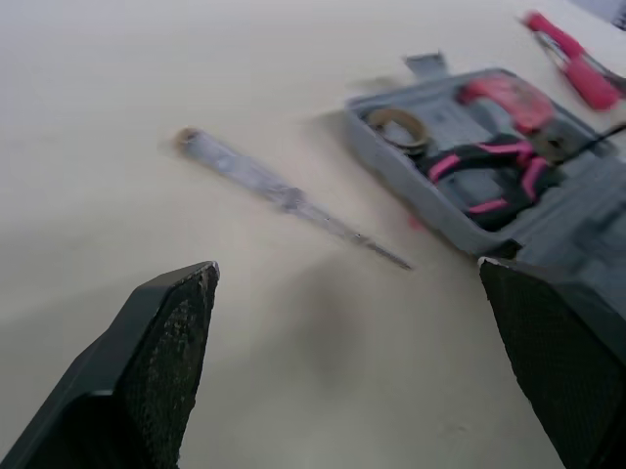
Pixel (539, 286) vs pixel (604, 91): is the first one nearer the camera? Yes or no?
Yes
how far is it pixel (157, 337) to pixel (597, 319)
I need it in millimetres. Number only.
73
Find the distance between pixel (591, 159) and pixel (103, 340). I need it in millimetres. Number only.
317
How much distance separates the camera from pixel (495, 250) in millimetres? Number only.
188
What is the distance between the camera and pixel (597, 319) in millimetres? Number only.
63
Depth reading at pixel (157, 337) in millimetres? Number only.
64
